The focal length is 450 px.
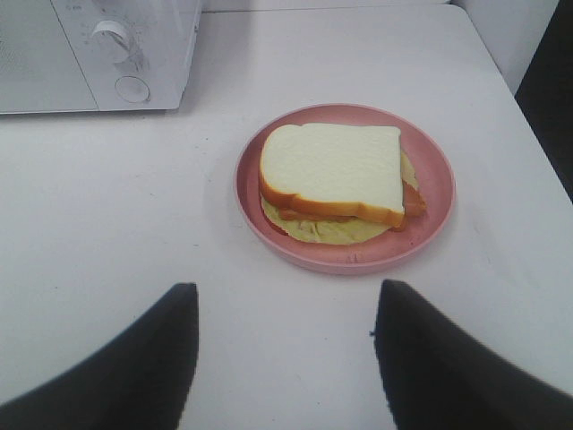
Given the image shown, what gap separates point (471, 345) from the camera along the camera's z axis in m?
0.086

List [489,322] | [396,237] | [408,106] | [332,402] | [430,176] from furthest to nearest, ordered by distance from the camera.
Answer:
[408,106] → [430,176] → [396,237] → [489,322] → [332,402]

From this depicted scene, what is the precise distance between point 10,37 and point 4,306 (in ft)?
0.854

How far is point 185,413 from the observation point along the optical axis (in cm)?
33.3

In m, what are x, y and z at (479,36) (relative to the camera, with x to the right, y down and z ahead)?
(0.272, -0.229, 0.638)

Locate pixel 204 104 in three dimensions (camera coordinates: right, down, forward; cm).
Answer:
(-10.1, -11.7, 55.5)

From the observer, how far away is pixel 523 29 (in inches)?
21.69

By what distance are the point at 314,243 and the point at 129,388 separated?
0.342 m

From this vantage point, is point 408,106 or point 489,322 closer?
point 489,322

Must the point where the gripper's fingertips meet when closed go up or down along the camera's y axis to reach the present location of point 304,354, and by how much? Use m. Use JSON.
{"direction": "down", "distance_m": 0.092}

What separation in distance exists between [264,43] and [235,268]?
0.363 metres

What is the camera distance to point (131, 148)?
50.9cm

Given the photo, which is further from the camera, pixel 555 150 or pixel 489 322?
pixel 555 150

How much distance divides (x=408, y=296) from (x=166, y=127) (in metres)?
0.468

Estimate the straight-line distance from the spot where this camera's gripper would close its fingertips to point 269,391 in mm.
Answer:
248

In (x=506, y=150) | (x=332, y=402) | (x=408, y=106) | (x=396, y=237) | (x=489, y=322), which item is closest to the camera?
(x=332, y=402)

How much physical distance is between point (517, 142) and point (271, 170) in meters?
0.288

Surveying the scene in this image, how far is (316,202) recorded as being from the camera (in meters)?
0.387

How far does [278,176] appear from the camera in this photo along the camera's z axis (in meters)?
0.401

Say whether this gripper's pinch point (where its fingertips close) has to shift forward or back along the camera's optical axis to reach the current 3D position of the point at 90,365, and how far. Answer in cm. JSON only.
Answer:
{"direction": "back", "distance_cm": 4.3}

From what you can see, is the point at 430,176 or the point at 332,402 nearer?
the point at 332,402

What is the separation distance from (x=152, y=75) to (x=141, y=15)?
0.069 metres

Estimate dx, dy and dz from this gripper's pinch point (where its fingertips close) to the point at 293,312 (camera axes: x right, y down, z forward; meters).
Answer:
(0.006, 0.065, 0.259)

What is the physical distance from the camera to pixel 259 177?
41.8 centimetres

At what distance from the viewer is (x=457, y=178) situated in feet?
1.539

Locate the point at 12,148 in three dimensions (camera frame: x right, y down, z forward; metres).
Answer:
(-0.311, -0.057, 0.513)

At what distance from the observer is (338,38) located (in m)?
0.641
